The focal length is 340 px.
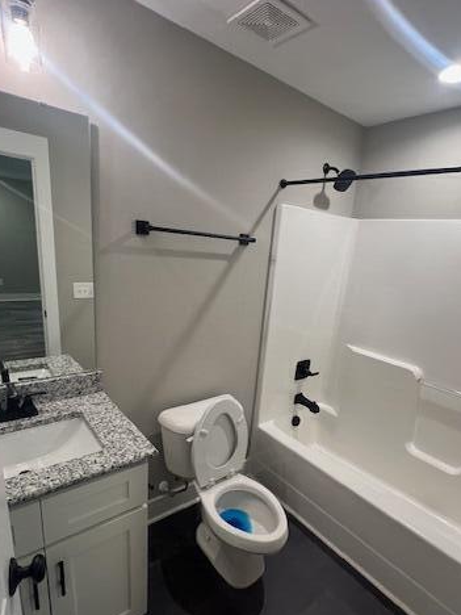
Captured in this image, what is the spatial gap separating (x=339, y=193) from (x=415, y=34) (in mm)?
966

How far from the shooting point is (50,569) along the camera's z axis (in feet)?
3.17

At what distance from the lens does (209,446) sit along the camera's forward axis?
1684mm

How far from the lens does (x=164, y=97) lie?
1591 millimetres

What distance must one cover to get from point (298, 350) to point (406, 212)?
1.12 meters

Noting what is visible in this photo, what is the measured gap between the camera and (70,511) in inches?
38.5

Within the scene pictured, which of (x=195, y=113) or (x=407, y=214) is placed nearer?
(x=195, y=113)

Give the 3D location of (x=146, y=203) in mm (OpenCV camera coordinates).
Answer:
(-377, -456, 1601)

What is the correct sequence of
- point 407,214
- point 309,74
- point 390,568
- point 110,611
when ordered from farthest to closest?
point 407,214
point 309,74
point 390,568
point 110,611

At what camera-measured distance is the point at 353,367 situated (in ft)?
7.55

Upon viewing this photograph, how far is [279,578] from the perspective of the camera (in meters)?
1.57

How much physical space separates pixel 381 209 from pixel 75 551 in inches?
98.4

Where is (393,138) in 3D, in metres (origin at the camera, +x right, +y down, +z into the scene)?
(1.04, -1.05, 2.27)

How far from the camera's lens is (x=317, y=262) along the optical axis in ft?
7.42

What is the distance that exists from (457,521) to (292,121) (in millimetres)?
2441

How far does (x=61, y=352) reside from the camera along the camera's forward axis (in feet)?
4.78

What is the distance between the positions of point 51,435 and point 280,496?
1495 mm

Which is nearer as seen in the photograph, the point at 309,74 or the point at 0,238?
the point at 0,238

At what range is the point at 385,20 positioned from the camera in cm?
141

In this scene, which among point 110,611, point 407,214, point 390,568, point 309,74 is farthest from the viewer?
point 407,214

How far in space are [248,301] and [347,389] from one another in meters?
1.00

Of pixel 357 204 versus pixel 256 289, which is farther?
pixel 357 204

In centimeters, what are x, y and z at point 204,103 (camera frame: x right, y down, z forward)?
(-12, -93, 170)
